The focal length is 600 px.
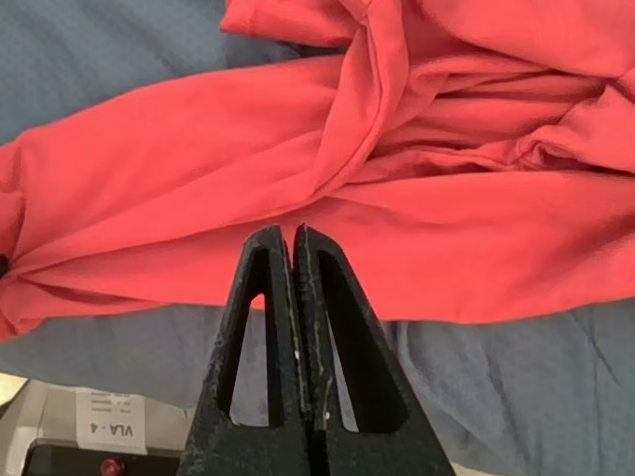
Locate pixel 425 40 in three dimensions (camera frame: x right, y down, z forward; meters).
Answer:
(0.051, -0.094, 0.300)

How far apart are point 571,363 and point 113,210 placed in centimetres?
26.5

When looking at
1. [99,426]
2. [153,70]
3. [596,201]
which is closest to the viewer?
[596,201]

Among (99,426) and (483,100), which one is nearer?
(483,100)

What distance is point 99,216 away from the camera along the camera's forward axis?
35.0cm

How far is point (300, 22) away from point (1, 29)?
22.5cm

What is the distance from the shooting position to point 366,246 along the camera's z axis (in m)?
0.316

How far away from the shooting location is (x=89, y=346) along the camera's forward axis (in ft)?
1.297

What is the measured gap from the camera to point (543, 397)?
0.323m

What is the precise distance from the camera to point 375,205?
31.0 centimetres

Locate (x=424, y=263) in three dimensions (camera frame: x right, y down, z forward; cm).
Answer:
(5.3, 1.3, 31.2)

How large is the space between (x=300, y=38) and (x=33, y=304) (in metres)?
0.233

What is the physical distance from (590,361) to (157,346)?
24.8 centimetres

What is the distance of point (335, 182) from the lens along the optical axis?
296 mm

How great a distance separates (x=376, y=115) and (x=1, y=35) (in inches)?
11.15

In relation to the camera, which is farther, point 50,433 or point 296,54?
point 50,433

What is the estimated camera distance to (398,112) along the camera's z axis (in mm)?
301

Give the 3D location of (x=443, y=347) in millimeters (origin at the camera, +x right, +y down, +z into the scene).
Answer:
(66, 59, 330)

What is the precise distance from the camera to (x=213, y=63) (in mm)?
360

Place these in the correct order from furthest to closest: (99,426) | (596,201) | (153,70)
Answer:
(99,426) > (153,70) > (596,201)

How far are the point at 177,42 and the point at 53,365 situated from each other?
0.803ft

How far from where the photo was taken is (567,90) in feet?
0.997

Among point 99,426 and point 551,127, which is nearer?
point 551,127
